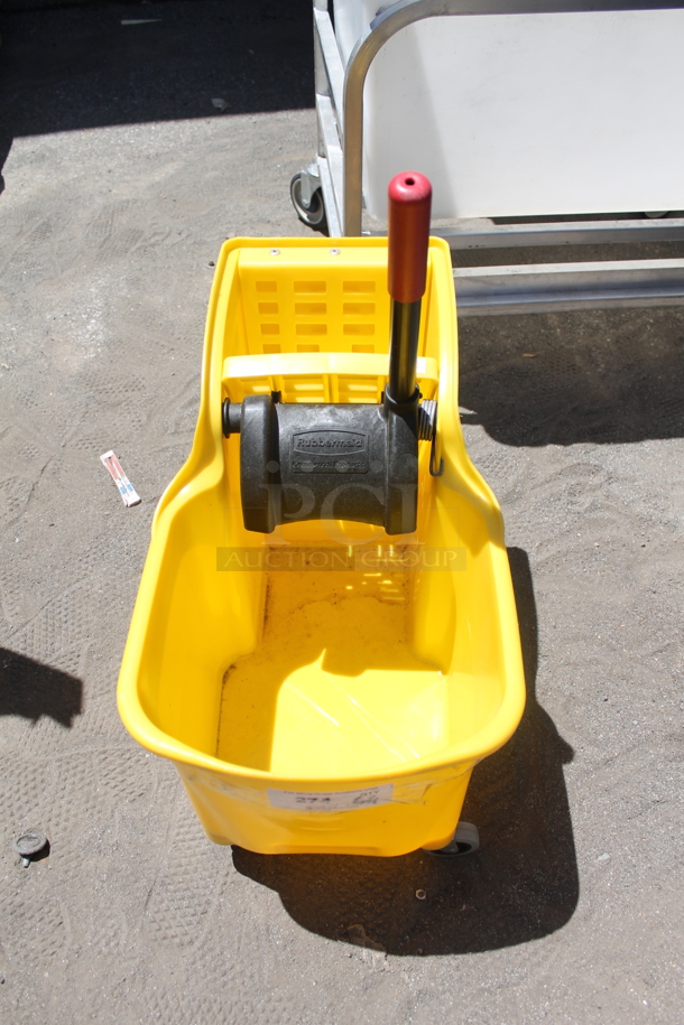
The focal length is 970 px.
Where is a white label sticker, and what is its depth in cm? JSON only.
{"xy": [331, 799], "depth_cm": 75.3}
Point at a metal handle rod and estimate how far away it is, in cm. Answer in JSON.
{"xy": [405, 277], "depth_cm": 77.9}
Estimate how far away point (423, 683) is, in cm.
104.4
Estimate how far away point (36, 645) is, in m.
1.147
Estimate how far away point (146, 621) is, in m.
0.812
